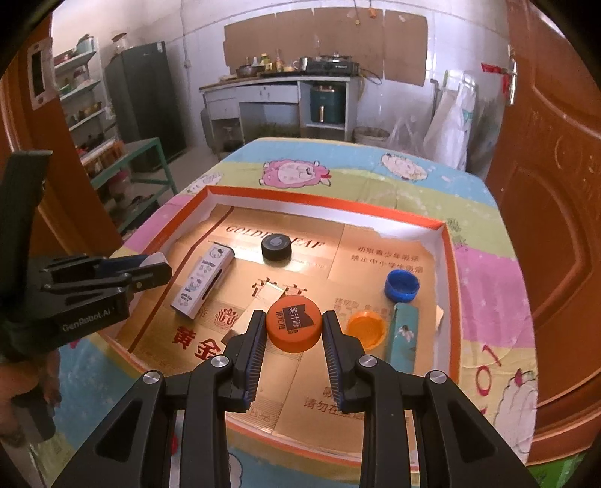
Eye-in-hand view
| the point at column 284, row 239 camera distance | 225 mm |
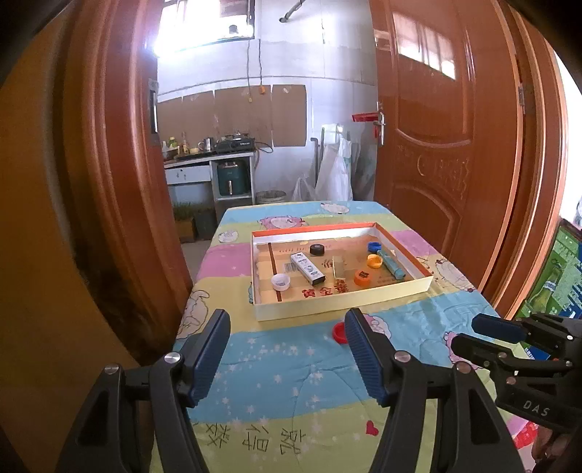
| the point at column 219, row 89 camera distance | 1647 mm |
